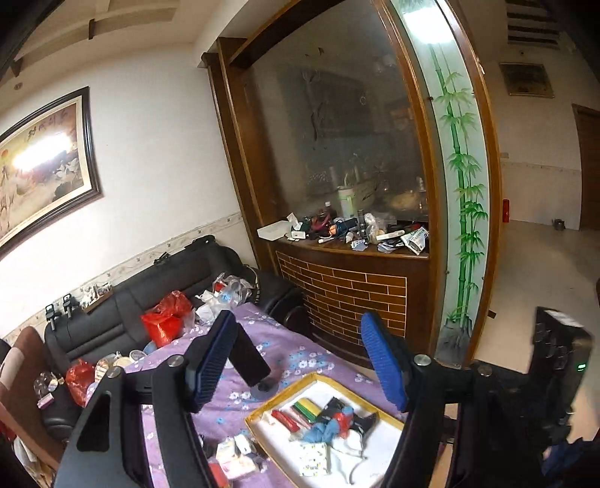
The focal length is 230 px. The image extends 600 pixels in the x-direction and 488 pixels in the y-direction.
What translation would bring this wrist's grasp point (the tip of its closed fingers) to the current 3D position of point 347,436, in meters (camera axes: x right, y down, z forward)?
(0.098, 0.334, 0.217)

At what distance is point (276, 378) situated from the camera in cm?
58.4

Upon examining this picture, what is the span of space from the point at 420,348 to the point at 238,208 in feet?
6.105

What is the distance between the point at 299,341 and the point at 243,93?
1695 mm

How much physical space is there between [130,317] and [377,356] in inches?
68.87

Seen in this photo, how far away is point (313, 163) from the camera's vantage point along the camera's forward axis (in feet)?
4.324

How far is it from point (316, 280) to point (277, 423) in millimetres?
998

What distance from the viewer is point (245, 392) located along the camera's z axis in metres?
0.549

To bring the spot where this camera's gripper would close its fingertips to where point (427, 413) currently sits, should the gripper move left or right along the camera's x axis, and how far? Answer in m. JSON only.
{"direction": "right", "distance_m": 0.039}

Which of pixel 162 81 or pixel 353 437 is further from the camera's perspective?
pixel 162 81

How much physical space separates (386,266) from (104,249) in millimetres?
1941

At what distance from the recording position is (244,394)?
54.3 centimetres

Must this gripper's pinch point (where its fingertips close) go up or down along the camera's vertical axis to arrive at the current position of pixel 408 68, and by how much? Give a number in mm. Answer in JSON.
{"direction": "up", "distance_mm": 699}

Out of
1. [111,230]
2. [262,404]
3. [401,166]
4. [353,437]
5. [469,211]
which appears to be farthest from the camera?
[111,230]

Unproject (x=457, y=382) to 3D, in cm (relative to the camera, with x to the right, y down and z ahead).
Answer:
(5.9, 4.8, 6.0)

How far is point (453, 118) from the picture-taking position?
626 mm

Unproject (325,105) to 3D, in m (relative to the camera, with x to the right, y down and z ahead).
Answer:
(0.139, -0.784, 1.044)

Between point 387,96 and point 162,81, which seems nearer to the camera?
point 387,96

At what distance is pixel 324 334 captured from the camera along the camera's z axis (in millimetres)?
1545

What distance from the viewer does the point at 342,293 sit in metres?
1.242

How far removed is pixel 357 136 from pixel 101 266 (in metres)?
1.983

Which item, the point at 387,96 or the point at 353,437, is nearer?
the point at 353,437

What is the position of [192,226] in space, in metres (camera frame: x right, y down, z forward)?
(-0.911, -0.228, 1.825)

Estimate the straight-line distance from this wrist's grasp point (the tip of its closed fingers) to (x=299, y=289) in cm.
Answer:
144.4

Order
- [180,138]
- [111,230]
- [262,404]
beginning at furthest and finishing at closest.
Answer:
[180,138]
[111,230]
[262,404]

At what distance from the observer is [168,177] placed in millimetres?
1620

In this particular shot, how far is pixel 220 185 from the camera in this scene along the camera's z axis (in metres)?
1.942
